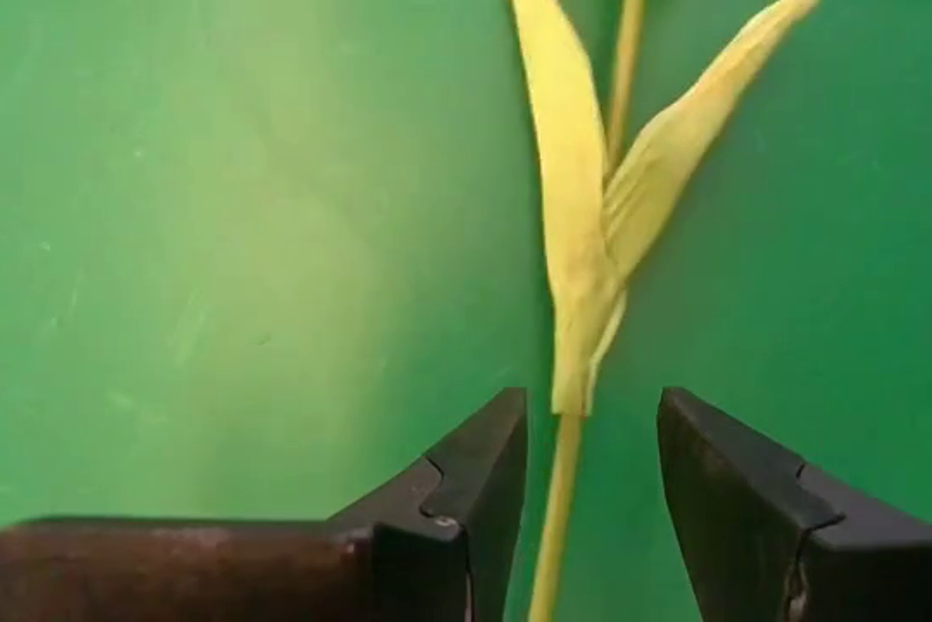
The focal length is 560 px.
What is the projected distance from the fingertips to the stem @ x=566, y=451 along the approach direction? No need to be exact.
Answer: 1 cm
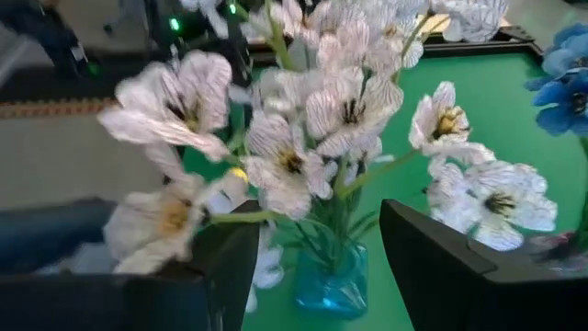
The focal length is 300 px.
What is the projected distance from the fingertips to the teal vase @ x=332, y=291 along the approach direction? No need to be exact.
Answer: 12 cm
